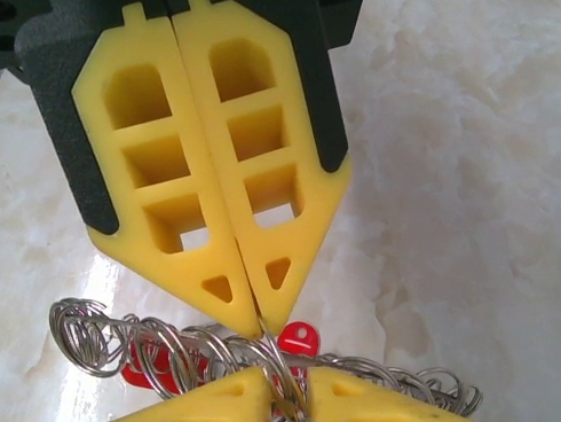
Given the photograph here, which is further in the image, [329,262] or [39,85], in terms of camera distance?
[329,262]

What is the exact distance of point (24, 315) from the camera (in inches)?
9.79

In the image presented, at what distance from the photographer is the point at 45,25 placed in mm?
76

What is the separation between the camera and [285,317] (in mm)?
88

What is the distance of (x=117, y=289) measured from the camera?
10.07 inches

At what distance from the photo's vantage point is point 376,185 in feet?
0.95

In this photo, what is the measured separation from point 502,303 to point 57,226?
0.872 ft

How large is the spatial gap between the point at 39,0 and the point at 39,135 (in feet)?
0.82

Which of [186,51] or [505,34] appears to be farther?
[505,34]

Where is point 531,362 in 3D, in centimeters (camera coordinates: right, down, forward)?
(13.3, 8.0, 23.3)

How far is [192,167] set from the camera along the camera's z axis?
0.08m

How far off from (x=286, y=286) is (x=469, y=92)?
297 millimetres

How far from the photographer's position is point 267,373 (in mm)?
89

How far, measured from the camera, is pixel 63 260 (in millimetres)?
265

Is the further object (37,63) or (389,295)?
(389,295)

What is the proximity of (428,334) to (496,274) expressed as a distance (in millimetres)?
56

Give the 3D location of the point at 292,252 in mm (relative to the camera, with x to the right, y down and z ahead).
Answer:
(2, 8, 86)

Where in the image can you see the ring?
[94, 336]
